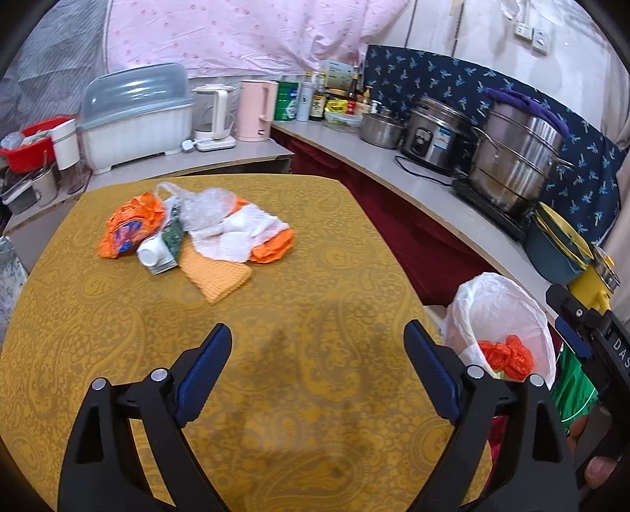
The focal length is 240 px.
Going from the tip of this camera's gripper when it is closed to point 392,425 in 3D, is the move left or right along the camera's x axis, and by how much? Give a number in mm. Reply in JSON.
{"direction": "right", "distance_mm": 78}

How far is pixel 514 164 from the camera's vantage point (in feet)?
1.496

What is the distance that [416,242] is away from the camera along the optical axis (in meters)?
0.666

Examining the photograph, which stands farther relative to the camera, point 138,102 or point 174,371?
point 138,102

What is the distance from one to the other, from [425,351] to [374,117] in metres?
0.942

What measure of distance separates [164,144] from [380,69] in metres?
1.119

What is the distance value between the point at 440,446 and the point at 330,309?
8.50 inches

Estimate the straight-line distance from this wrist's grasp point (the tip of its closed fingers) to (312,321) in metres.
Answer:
0.151

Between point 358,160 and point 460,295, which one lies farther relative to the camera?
point 358,160

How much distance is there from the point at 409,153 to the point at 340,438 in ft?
2.951

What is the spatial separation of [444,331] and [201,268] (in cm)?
37.0

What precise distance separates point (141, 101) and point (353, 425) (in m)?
0.875

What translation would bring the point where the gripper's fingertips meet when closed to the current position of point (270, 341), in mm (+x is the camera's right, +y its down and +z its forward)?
(-49, 58, 116)

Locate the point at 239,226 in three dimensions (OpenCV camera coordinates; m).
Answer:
(-0.103, -0.039, 0.313)

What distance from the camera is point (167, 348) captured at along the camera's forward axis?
0.211 metres

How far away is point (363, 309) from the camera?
302mm

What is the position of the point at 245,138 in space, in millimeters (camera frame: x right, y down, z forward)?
(-264, -442, 810)

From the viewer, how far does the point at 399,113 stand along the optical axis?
105.7cm

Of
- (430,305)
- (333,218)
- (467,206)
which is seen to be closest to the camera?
(333,218)

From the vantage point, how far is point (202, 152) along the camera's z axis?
68.0cm

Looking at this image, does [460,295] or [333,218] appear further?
[333,218]

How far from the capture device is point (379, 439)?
0.181 m

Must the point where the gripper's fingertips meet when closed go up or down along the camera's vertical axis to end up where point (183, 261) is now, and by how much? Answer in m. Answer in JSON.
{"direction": "up", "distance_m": 0.027}

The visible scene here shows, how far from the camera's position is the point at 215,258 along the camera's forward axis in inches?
11.70

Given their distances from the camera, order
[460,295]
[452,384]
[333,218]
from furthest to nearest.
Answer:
[333,218] > [460,295] > [452,384]

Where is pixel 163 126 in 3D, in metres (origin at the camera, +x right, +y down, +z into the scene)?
(-0.459, -0.389, 0.549)

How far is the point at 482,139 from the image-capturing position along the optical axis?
0.521 m
